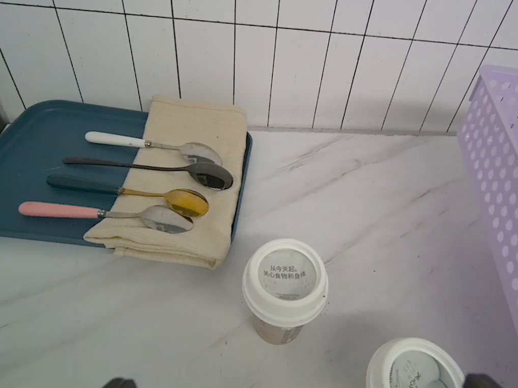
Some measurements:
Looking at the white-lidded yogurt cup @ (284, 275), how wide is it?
6.7 centimetres

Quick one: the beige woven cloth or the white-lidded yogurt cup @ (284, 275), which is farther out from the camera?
The beige woven cloth sits farther back.

